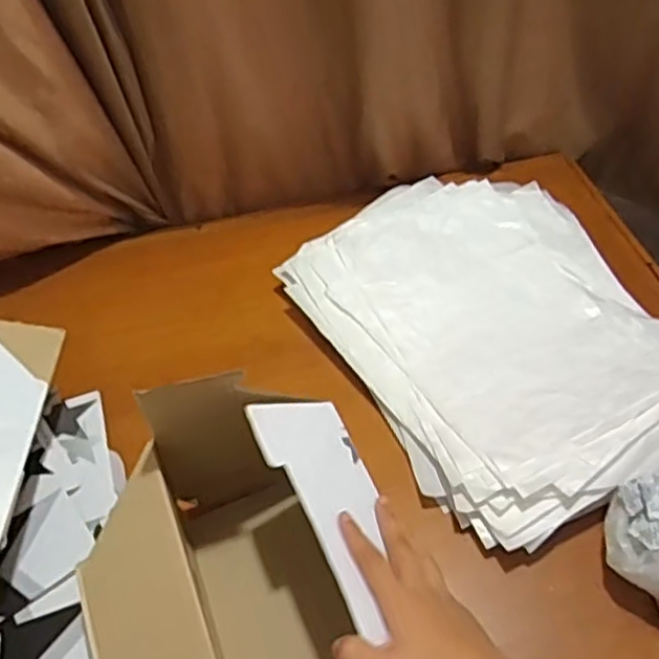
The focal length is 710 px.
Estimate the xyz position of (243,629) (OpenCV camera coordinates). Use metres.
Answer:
(-0.068, 0.243, 0.594)

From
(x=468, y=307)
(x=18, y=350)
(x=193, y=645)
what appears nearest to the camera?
(x=193, y=645)

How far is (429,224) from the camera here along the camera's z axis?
827mm

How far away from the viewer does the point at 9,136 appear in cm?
73.3

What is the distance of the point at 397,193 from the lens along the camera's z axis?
0.879 metres

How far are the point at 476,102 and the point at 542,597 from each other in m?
0.578

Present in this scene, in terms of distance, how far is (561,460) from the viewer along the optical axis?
1.991ft

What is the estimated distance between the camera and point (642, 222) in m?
1.978

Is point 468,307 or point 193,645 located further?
point 468,307

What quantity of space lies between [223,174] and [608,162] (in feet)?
1.929

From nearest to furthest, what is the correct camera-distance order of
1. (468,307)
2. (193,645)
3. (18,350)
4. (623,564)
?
1. (193,645)
2. (623,564)
3. (18,350)
4. (468,307)

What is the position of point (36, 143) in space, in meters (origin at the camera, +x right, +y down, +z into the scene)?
(-0.299, -0.193, 0.753)

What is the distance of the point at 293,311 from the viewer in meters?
0.797

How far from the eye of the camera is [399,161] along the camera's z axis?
2.992 ft

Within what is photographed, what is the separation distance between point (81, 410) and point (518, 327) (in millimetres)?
448

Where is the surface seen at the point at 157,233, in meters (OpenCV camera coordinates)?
(-0.216, -0.124, 0.922)

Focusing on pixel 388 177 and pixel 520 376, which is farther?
pixel 388 177

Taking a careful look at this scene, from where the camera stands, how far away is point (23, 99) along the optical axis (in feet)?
2.336

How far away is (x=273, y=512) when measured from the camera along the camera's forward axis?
2.097ft

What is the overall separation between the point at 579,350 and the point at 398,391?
7.58 inches

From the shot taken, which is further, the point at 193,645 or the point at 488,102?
the point at 488,102

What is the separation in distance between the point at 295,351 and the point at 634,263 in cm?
42.5

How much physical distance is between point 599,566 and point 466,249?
369 millimetres
